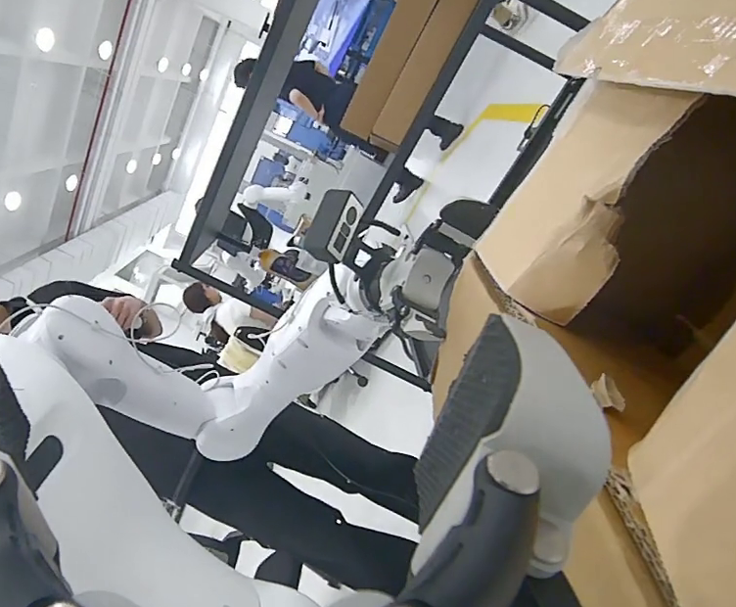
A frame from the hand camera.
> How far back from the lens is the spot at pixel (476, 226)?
About 44.0 cm from the camera.
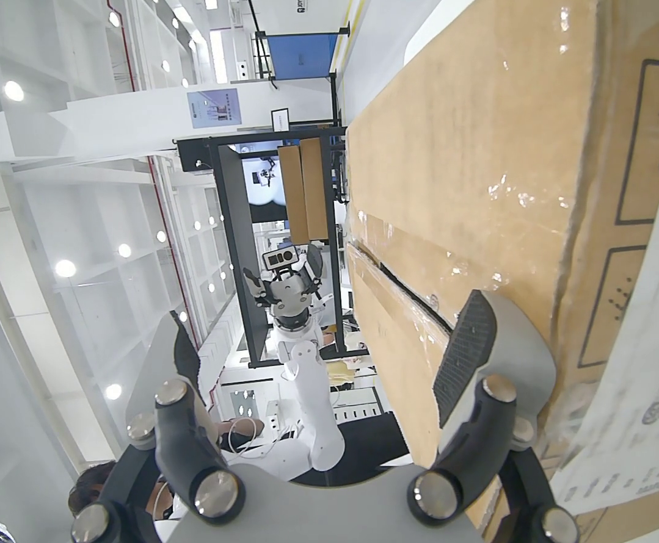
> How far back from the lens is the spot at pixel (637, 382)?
About 7.2 cm from the camera.
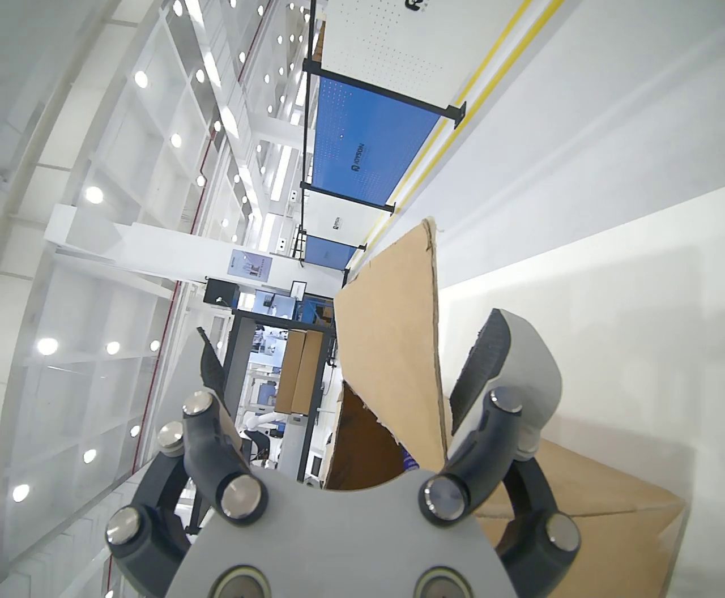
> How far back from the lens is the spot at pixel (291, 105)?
About 583.3 cm from the camera.
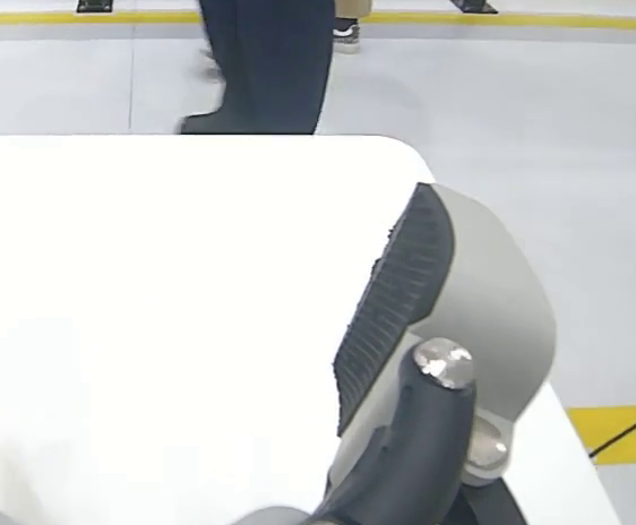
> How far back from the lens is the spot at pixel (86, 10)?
About 177.5 cm from the camera.
